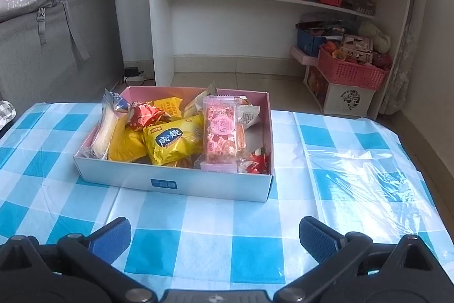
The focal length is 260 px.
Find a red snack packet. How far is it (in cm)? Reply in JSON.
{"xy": [142, 115], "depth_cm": 31.8}
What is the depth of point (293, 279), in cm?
23.5
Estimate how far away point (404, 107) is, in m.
0.93
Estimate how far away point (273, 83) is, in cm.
126.8
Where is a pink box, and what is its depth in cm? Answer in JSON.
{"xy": [175, 180], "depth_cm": 30.1}
